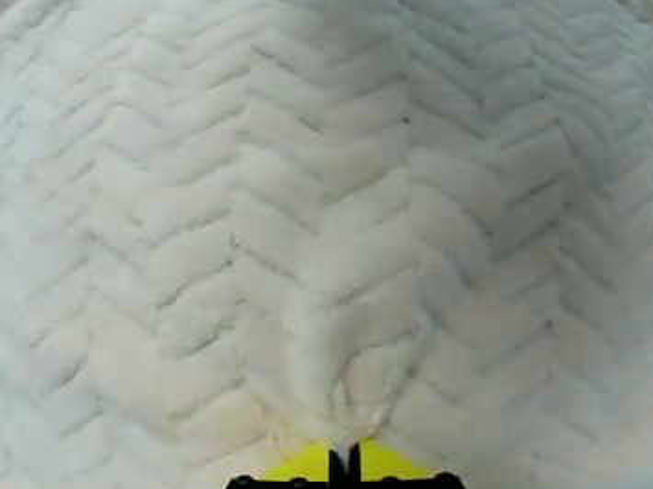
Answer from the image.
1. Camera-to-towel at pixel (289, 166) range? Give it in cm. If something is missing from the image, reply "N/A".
11.4
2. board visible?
no
